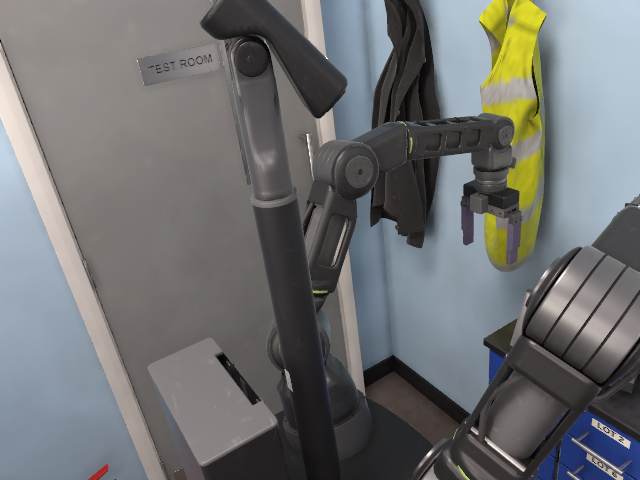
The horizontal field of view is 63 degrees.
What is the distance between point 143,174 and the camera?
144.2 cm

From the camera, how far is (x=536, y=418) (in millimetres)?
486

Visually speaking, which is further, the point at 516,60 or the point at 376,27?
the point at 376,27

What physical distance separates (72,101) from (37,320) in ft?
2.14

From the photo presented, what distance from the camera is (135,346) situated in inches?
63.02

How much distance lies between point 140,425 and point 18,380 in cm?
38.7

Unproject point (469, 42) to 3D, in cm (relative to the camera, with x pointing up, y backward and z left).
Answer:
(54.4, -144.6, -41.2)

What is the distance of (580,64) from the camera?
120.1cm

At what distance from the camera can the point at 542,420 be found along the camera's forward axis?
1.594ft

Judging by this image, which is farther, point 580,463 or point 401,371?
point 401,371

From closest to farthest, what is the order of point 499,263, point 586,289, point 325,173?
point 586,289 → point 325,173 → point 499,263

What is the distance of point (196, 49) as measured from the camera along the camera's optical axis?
4.613 ft

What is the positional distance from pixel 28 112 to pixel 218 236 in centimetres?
61.0

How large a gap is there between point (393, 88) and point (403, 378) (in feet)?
4.52

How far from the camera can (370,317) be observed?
2.28m

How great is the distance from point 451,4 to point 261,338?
1220 mm

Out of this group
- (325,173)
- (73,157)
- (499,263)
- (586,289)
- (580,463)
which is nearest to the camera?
(586,289)

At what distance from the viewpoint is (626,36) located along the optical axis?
1.10 m

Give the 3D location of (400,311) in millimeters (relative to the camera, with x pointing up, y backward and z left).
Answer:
(-307, -2250, -345)

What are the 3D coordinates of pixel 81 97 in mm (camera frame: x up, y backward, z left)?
(352, -1298, 590)

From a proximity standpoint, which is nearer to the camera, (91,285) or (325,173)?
(325,173)

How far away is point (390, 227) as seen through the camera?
2092 mm

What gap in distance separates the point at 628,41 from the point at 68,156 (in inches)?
51.82
